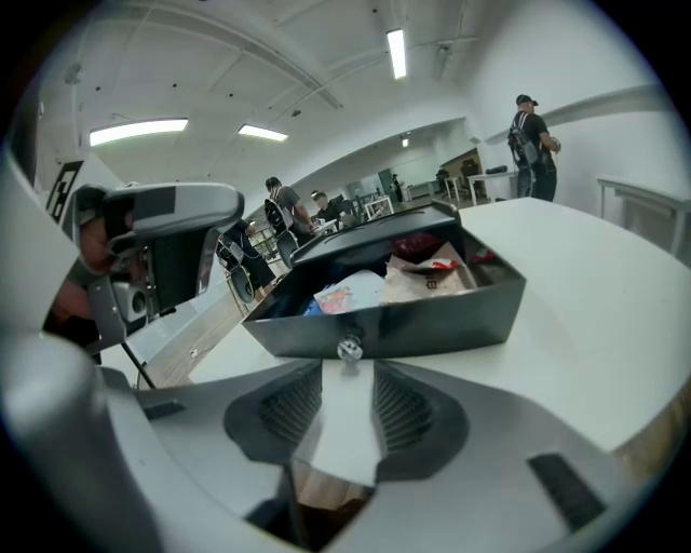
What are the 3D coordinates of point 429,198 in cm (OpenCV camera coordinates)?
(282.0, -281.7, 494.7)

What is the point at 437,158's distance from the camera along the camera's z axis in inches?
164.37

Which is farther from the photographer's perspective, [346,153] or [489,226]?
[346,153]

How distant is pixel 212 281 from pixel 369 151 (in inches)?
256.37

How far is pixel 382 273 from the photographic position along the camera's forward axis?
0.22 metres

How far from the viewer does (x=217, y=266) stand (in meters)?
4.36

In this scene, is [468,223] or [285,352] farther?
[468,223]

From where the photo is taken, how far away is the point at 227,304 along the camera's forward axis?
342.3 cm

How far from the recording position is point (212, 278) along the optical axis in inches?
164.44

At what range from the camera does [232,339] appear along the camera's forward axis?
25.2cm

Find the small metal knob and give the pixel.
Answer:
(348, 348)

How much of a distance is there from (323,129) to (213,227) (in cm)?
480.0

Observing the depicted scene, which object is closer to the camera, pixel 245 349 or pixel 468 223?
pixel 245 349

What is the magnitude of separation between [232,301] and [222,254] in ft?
7.69

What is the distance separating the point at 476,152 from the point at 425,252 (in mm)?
4967

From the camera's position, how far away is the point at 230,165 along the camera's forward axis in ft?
11.88

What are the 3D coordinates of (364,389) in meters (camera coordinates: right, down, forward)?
(0.013, 0.083, 0.110)

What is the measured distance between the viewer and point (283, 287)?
219 mm
